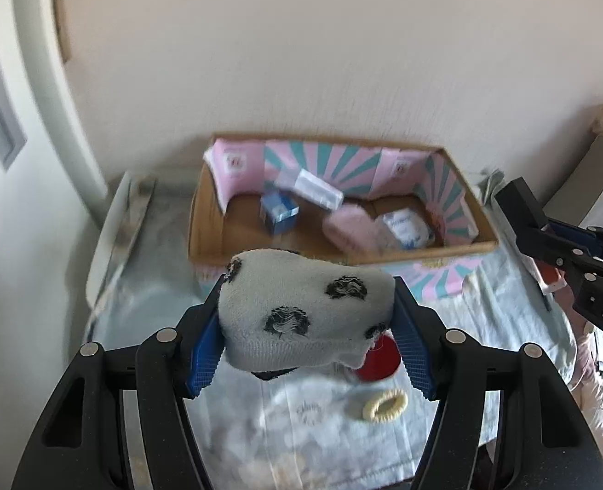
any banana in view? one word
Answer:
No
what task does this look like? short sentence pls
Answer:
It looks like a rolled, patterned soft item is being moved to or from an open box of small items.
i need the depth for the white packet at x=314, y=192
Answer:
15.3 inches
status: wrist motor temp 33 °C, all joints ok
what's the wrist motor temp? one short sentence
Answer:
The wrist motor temperature is 33 °C.
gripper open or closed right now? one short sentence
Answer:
The gripper is partly open, with its fingers closed around something.
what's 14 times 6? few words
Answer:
It's 84
